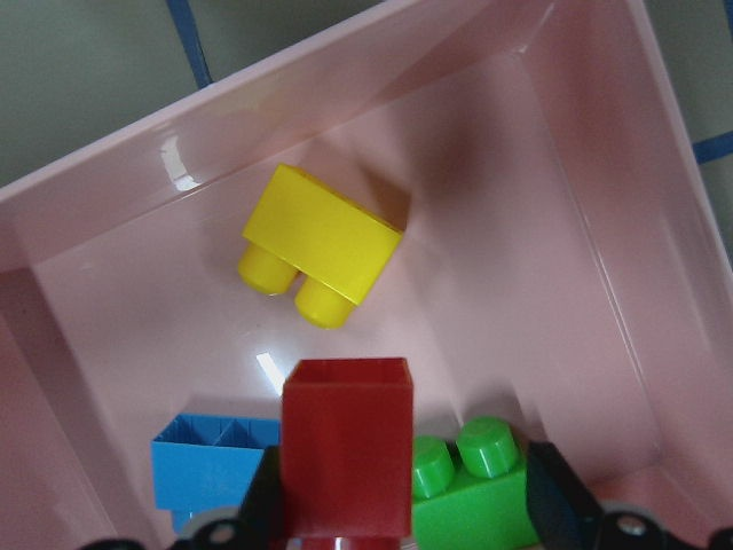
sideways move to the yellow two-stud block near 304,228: Left by 0.04 m.
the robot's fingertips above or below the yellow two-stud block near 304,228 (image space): Below.
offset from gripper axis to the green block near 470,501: Right by 0.03 m, down by 0.05 m.
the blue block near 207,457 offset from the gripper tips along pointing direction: 0.09 m.
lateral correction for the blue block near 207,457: Left.
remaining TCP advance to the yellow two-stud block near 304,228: 0.08 m.
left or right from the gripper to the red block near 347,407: Left.
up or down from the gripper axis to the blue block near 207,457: Down.
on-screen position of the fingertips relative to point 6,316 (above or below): Below.
